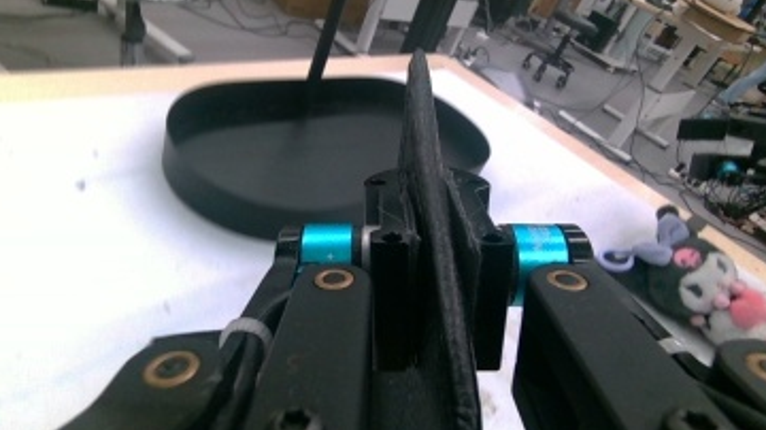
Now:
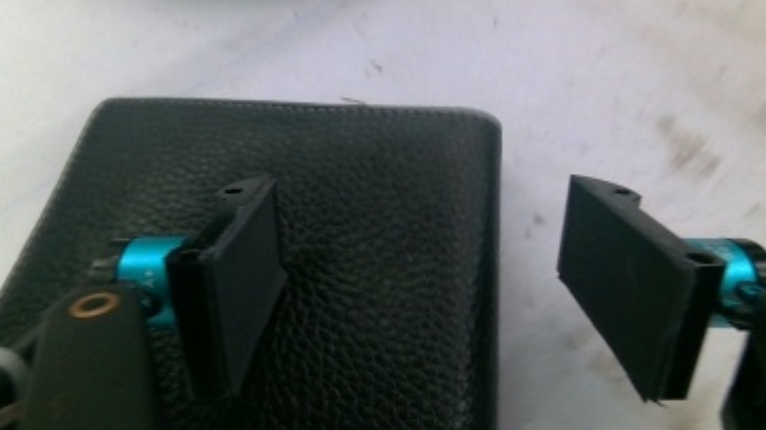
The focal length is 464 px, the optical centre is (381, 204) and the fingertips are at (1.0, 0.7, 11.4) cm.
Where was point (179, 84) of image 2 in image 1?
[205, 305]
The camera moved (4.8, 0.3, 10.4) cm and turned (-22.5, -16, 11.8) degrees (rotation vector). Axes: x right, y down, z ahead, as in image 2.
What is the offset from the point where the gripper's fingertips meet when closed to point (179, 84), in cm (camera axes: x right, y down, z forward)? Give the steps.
In image 1: (205, 305)
Lens distortion: small
With the camera's turn undone = (205, 305) rotated by (22.5, 16, -11.8) degrees = (349, 139)
Parallax in x = 349 - 179 = 170 px
Pixels from centre = 349 - 381 = -32 px
Depth = (focal length × move right - pixels from centre × move ahead) / parallax = (464 × 4.8 - (-32) × 10.4) / 170 = (2227.2 - (-332.8)) / 170 = 2560 / 170 = 15.1 cm
Right of the camera = (x - centre x) × depth / focal length = (179 - 381) × 15.1 / 464 = -6.6 cm
Down from the camera = (y - centre y) × depth / focal length = (84 - 204) × 15.1 / 464 = -3.9 cm
From the fingertips = (right, down, depth) - fingertips = (-6.6, -3.9, 15.1) - (1.0, 0.7, 11.4) = (-7.6, -4.6, 3.7) cm
Would the fingertips close on that exact spot? no
